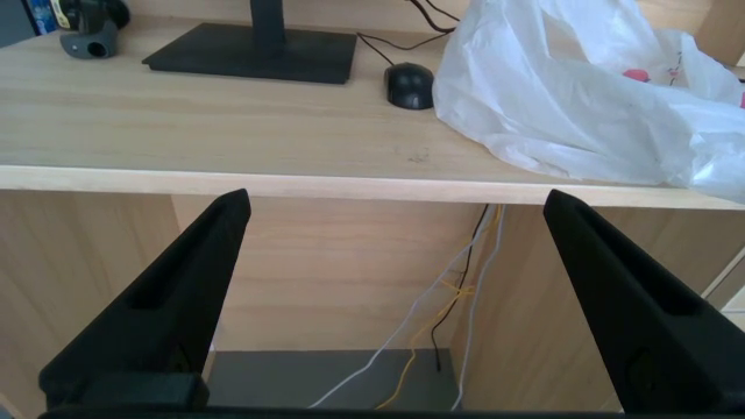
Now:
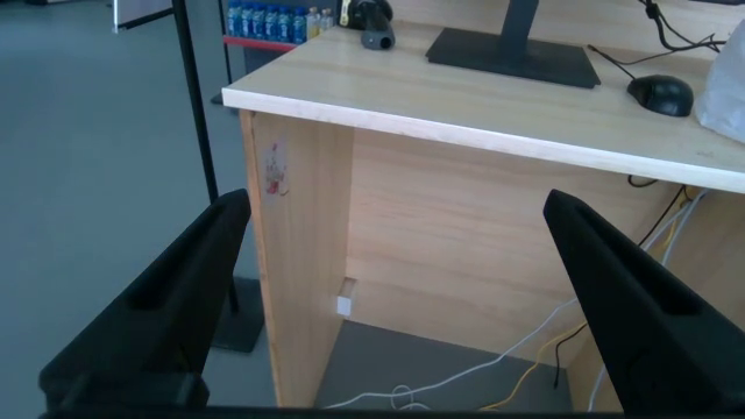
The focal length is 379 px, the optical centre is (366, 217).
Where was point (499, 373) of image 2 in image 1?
[384, 369]
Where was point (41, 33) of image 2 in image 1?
out of view
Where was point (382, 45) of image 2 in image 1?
[93, 53]
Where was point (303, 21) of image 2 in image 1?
hidden
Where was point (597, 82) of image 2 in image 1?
[348, 76]
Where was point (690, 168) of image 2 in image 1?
[386, 181]
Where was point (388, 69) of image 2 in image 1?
[82, 87]
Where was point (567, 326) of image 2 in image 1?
[436, 310]
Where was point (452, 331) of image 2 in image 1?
[332, 336]
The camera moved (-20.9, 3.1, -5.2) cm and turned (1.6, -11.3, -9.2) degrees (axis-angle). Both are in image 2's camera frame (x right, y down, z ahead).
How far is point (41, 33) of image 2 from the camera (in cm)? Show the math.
Same point in image 1: out of view, so can't triangulate
Depth ≈ 312.7 cm
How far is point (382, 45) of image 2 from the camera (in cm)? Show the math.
Same point in image 1: (93, 53)
Lens distortion: small
Without the rotation = (93, 53) rotated by (-1.6, 11.3, 9.2) degrees = (220, 50)
Parallax in x = 220 - 382 = -162 px
Pixels from centre = 220 - 366 = -146 px
Depth = (focal length × move right - pixels from centre × move ahead) / parallax = (379 × (-20.9) - (-146) × (-5.2)) / (-162) = (-7921.1 - 759.2) / (-162) = -8680.3 / (-162) = 53.6 cm
